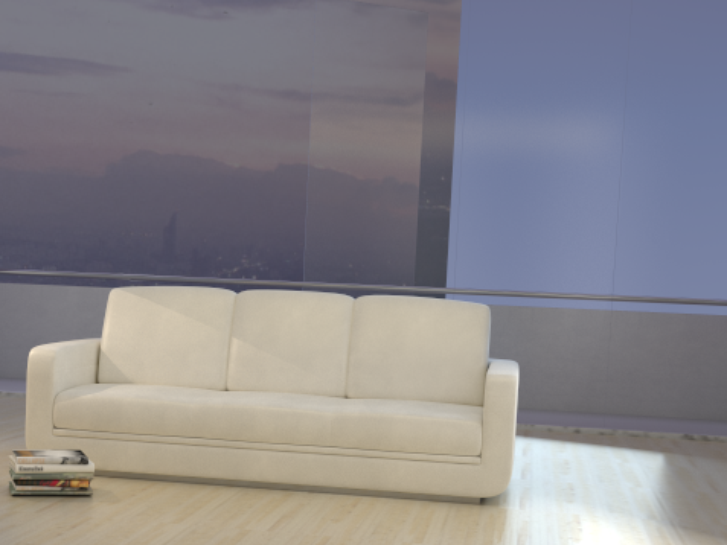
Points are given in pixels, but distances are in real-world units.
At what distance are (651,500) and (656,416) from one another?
2682 millimetres

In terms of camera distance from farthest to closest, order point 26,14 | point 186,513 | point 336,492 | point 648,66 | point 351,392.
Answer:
1. point 26,14
2. point 648,66
3. point 351,392
4. point 336,492
5. point 186,513

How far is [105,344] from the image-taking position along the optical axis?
21.3 ft

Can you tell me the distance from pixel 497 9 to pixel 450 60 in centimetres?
42

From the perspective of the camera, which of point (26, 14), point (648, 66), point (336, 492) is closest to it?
point (336, 492)

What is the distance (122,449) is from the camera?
588 centimetres

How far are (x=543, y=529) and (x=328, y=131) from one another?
4.33 meters

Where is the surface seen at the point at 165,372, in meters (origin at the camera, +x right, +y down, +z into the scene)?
(-0.95, 0.48, 6.41)

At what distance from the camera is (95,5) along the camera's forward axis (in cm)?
1381

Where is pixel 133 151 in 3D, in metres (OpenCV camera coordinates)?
(-2.39, -1.26, 14.05)

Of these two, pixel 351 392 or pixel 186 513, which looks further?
pixel 351 392

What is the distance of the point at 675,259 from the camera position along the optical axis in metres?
8.71

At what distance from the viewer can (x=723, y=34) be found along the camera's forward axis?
8697 millimetres

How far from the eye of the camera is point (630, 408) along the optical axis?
28.7 feet

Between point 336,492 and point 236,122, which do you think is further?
point 236,122

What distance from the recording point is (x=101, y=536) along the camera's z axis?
4.59m

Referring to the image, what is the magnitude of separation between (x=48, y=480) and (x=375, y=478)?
4.55 ft

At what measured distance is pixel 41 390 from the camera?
19.5ft

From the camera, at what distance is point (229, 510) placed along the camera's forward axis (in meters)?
5.24

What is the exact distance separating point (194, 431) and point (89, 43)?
8.73 m

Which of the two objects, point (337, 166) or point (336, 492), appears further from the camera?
point (337, 166)

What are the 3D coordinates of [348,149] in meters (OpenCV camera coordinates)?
(-0.11, -0.80, 8.97)

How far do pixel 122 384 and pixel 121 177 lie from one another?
26.0 ft
